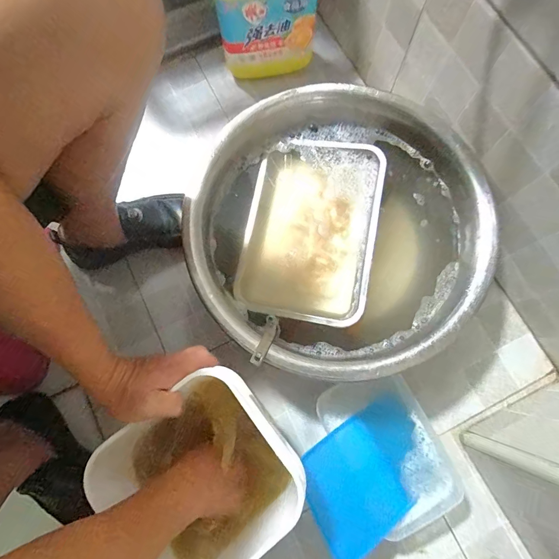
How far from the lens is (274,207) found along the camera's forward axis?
0.610m

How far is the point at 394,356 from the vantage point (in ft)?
1.569

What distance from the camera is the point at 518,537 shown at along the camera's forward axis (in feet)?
1.755

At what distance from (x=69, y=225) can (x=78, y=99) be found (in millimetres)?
235

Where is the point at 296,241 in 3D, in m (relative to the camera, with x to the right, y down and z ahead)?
(0.030, -0.067, 0.601)

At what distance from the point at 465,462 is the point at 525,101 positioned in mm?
546

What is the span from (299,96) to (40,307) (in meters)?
0.491

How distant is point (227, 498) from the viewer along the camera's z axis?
45.7 centimetres

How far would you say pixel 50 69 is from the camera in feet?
1.002

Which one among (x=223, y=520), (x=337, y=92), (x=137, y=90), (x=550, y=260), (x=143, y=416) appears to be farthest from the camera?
(x=337, y=92)

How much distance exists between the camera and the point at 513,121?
1.581ft

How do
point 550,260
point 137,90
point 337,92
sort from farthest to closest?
point 337,92
point 550,260
point 137,90

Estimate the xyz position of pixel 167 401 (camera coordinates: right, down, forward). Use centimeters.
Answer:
(-13.1, 14.2, 40.5)

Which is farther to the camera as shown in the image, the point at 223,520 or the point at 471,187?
the point at 471,187

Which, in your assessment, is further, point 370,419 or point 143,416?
point 370,419

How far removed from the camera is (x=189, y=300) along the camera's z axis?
648 mm

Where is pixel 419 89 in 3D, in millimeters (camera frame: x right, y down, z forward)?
(242, -330, 600)

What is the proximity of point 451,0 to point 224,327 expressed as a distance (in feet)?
1.821

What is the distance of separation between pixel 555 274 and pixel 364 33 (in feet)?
1.812

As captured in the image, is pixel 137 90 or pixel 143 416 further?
pixel 143 416

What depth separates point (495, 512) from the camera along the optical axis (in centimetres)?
54.9

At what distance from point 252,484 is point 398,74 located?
71.5 cm

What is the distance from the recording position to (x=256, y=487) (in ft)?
1.504
